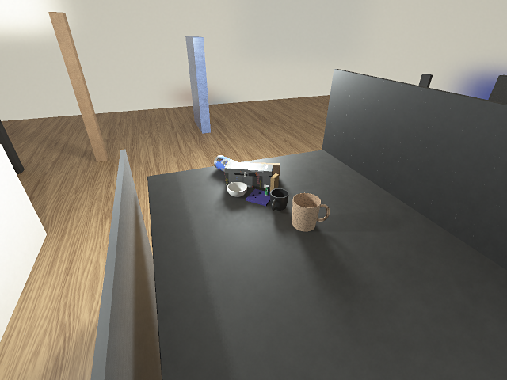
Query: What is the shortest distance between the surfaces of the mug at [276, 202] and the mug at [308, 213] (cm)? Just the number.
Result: 6
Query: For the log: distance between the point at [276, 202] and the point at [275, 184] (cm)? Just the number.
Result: 13
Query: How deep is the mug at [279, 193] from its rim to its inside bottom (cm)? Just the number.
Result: 6
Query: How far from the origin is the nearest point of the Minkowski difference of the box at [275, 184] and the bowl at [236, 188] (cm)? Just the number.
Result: 10
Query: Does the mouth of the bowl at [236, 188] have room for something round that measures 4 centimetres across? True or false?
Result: true
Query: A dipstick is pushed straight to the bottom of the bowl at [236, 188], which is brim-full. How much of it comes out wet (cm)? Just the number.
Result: 4
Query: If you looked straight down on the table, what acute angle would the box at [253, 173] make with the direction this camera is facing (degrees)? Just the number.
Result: 82
